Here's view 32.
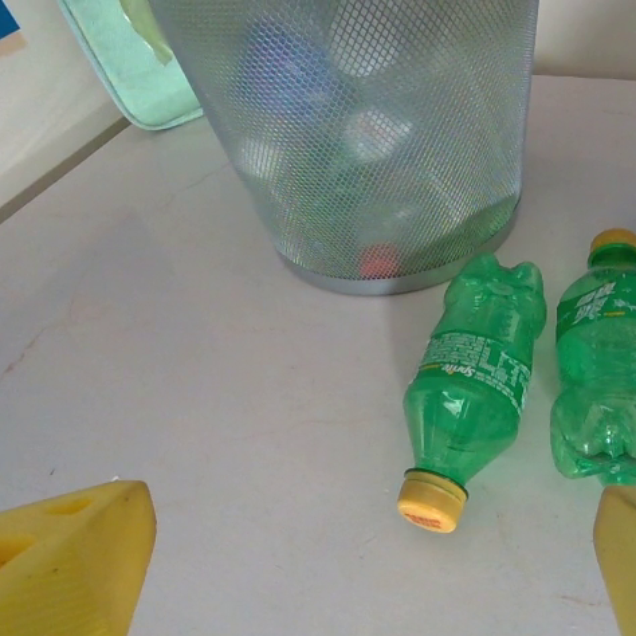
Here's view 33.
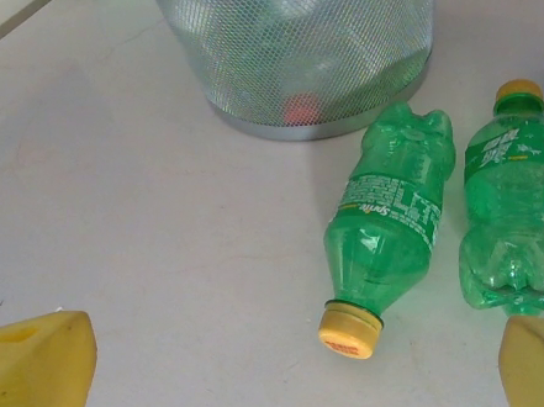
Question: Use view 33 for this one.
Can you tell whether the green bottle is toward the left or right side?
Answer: Right.

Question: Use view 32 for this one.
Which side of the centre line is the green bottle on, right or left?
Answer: Right.

